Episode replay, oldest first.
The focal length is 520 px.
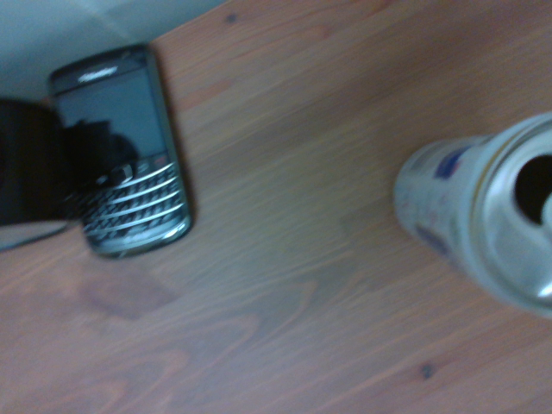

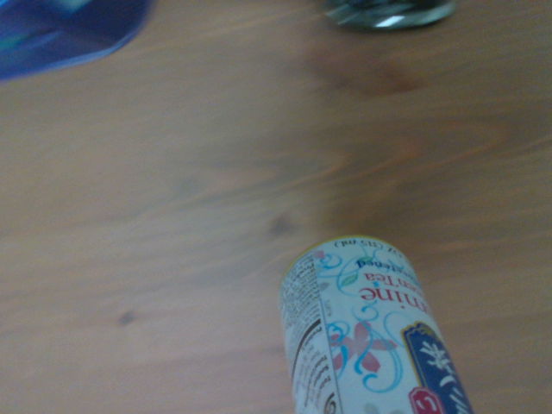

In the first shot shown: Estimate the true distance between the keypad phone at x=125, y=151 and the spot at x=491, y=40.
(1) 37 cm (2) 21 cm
2
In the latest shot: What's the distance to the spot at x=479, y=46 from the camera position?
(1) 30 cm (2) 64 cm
1
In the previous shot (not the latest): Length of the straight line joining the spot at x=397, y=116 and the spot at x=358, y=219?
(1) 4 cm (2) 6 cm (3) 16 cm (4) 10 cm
2
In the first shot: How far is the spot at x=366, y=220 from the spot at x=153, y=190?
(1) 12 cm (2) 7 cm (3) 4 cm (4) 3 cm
1
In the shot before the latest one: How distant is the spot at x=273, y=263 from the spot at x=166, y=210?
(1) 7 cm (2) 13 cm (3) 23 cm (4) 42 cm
1
